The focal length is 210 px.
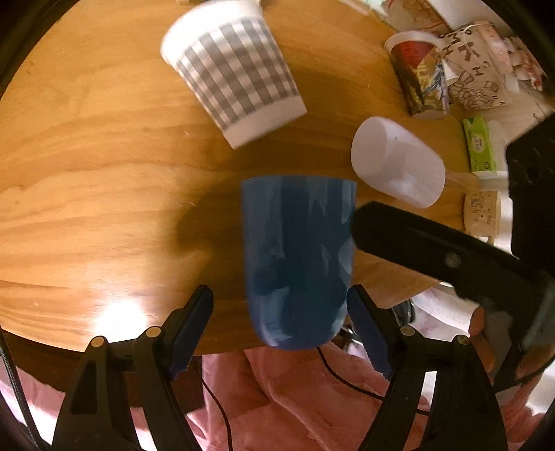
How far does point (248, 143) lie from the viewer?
13.4cm

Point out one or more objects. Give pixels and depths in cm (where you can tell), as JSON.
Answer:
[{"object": "blue plastic cup", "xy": [298, 260], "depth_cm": 9.7}, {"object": "wooden table", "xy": [103, 193], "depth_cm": 10.1}, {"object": "white cup", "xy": [399, 163], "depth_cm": 13.2}, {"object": "printed cup", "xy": [416, 76], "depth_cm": 16.6}, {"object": "grey checked paper cup", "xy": [233, 73]}]

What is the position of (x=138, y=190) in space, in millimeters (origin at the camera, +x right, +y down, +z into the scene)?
(-87, -26, 111)

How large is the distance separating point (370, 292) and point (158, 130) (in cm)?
22.8

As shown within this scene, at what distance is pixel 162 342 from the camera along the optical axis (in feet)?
0.225

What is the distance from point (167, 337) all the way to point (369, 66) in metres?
0.286

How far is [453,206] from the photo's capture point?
0.255 m

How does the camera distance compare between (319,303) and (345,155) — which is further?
(345,155)

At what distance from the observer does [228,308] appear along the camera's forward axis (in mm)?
141

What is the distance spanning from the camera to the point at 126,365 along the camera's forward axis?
5.7 centimetres

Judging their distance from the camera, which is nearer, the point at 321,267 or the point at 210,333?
the point at 321,267

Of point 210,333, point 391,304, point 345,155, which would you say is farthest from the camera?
point 391,304

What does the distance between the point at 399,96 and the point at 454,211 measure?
0.207 m

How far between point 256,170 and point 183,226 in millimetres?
60

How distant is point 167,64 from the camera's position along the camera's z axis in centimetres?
10.2

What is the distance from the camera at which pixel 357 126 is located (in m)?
0.165

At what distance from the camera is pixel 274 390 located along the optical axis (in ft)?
0.831

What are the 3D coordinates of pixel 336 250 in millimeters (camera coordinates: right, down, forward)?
(28, 9, 100)
